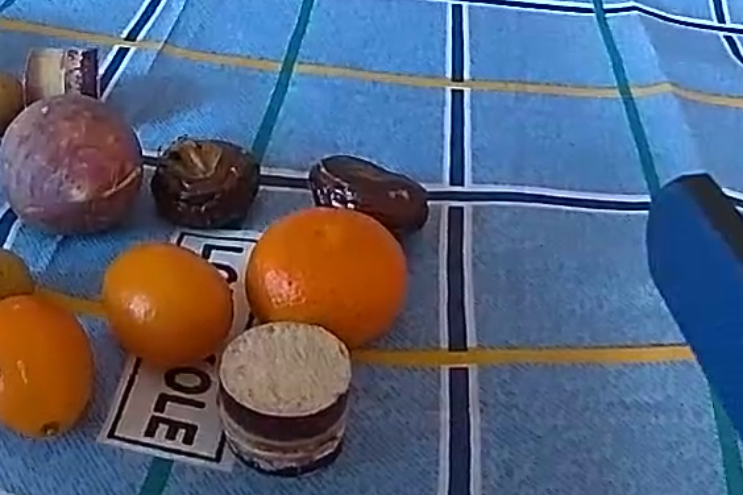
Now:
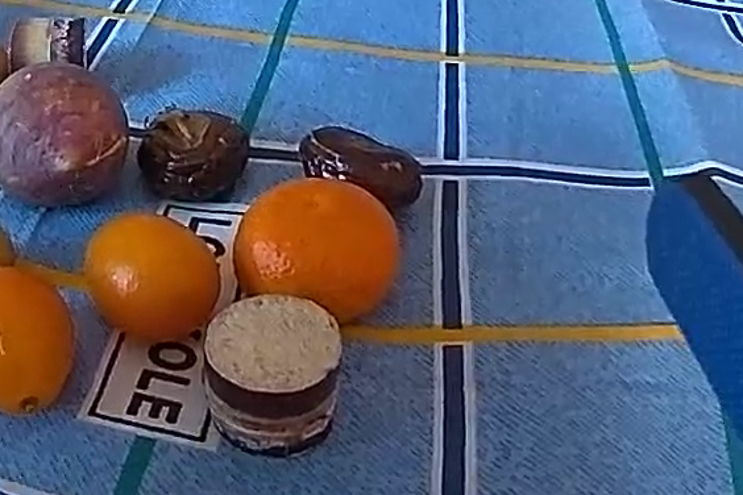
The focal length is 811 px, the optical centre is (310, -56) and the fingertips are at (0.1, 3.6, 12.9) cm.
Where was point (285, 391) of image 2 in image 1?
[297, 415]
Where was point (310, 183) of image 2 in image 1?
[319, 212]
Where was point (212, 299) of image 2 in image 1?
[226, 325]
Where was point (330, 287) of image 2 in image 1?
[339, 314]
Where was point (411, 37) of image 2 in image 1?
[417, 64]
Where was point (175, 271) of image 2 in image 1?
[189, 298]
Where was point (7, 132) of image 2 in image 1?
[24, 164]
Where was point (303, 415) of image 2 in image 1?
[314, 437]
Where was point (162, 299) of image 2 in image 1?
[177, 325]
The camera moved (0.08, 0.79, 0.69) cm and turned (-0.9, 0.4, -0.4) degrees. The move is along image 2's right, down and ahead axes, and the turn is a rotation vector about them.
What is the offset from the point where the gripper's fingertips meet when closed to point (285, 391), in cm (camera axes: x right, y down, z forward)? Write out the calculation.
In image 1: (297, 415)
Lens distortion: too large to triangulate
Estimated depth: about 16.6 cm
Right of the camera: about -0.6 cm
Down from the camera: about 10.3 cm
Offset = (right, down, depth) - fingertips = (-0.6, 10.3, 16.6) - (0.1, 3.6, 12.9) = (-0.7, 6.7, 3.7) cm
Would closing now pinch that exact spot? no
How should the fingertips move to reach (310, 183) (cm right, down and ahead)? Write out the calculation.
In image 1: (319, 212)
Lens distortion: too large to triangulate
Estimated depth: about 22.9 cm
Right of the camera: about 0.0 cm
Down from the camera: about 7.0 cm
Offset = (right, down, depth) - fingertips = (0.0, 7.0, 22.9) - (0.1, 3.6, 12.9) = (-0.1, 3.4, 10.0) cm
Would closing now pinch that exact spot? no
